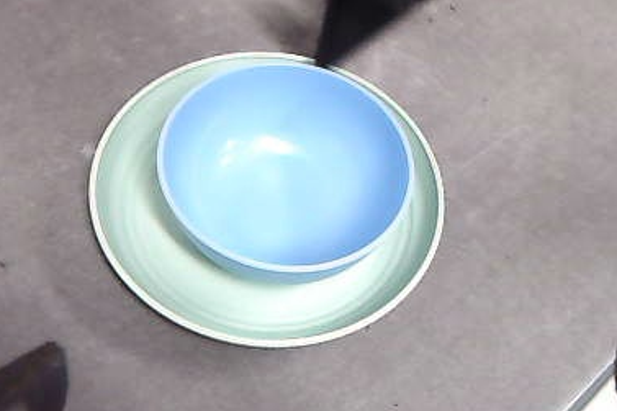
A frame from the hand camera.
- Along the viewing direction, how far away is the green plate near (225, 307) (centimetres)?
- 40.0 cm, roughly.
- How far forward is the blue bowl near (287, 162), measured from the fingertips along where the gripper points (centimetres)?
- I'd say 32.7 cm.
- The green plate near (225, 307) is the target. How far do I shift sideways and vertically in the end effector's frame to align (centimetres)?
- You'd move 6.5 cm left and 13.3 cm down.
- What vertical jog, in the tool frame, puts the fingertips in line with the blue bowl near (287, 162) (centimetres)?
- Go 7.9 cm down.
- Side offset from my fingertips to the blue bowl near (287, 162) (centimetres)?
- I'd say 3.6 cm left.
